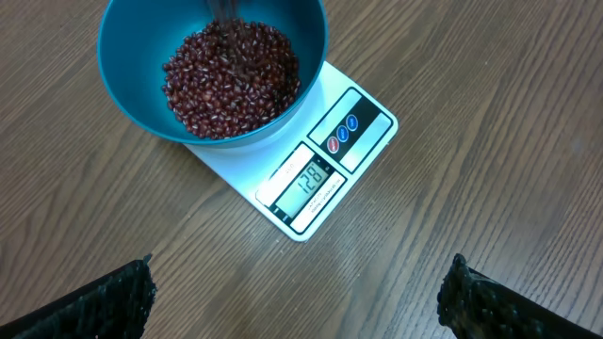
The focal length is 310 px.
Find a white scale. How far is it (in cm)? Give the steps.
Pixel: (294, 172)
Opposite edges: (244, 196), (348, 77)
Size in pixels = sqrt((348 - 244)^2 + (196 - 77)^2) = 158 px
Real size: about 15.2 cm
Depth = focal length * real size / size in pixels = 310 * 15.2 / 158 = 29.8 cm
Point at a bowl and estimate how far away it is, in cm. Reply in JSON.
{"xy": [145, 26], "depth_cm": 25.5}
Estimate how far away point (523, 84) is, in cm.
31.8
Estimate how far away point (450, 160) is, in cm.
30.1
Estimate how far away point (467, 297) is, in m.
0.085
